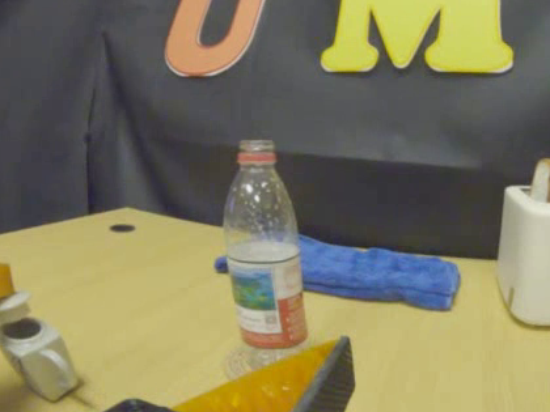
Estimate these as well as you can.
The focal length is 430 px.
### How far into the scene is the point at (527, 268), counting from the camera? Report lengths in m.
Approx. 0.383 m.

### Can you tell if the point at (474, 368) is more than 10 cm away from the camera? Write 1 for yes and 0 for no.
1

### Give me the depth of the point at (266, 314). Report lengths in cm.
Approx. 33.6 cm.

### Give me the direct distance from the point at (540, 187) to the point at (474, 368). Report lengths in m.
Approx. 0.274 m.

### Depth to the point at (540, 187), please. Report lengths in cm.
Approx. 44.2 cm.

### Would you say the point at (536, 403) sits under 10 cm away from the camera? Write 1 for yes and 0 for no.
0

